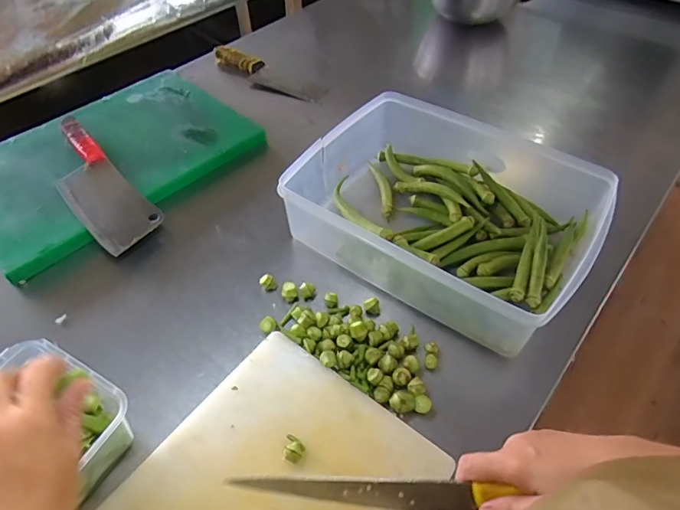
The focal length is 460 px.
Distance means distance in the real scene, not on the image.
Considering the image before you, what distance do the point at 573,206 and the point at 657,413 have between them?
1.151m

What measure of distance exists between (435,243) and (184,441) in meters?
0.391

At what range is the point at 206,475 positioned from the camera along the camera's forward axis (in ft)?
1.466

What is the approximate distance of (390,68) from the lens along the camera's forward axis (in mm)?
1349

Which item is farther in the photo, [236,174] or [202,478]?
[236,174]

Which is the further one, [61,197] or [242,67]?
[242,67]

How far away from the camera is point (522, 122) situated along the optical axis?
0.874 metres

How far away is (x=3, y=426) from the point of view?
30.1 centimetres

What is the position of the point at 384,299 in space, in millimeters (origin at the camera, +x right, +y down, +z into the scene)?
(58, 59, 604)

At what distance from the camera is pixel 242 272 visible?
63.6cm

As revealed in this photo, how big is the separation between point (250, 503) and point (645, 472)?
331mm

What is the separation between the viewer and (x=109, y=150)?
77.1 cm

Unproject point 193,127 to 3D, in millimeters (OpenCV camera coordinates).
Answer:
(-259, -226, 814)

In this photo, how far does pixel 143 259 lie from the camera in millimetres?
651

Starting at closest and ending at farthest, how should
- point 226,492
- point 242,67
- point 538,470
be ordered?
point 538,470
point 226,492
point 242,67

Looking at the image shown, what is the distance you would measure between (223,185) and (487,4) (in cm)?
81.3

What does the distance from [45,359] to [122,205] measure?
38.6 cm

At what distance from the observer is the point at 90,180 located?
714 millimetres

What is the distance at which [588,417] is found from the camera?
1349 millimetres

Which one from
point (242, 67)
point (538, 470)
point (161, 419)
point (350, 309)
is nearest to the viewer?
point (538, 470)

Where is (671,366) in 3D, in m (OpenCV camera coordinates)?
(1.100, 0.369, 1.526)

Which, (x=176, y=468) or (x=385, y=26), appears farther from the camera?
(x=385, y=26)

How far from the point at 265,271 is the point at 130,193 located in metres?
0.249
